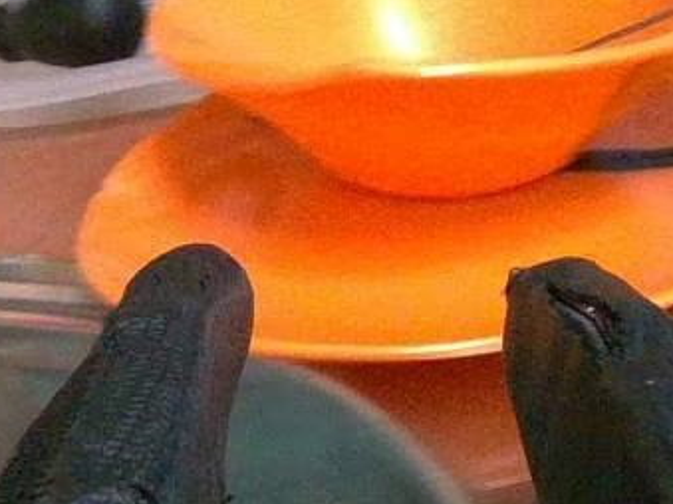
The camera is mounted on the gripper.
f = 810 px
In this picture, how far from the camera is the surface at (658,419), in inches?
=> It's about 2.7 inches away.
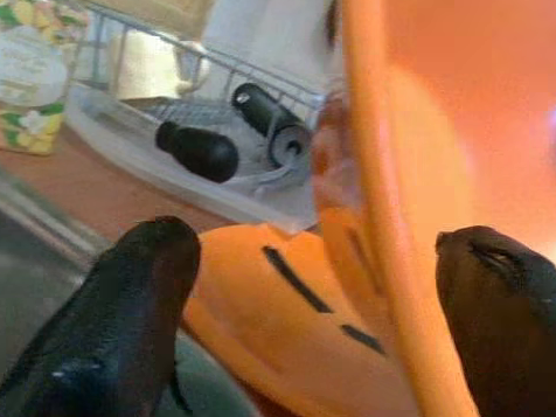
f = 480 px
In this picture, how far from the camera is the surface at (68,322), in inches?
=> It's about 2.5 inches away.
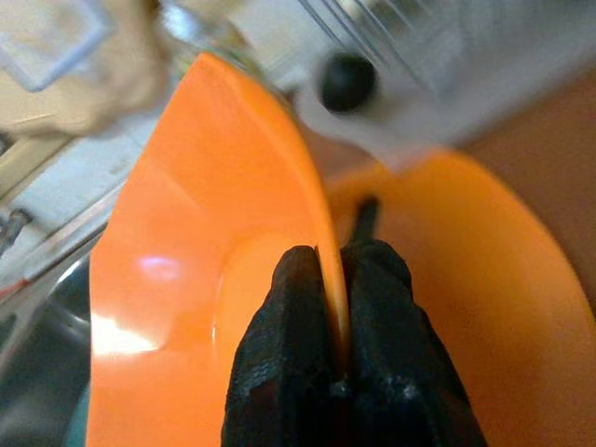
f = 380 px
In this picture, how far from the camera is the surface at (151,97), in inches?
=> It's about 19.6 inches away.
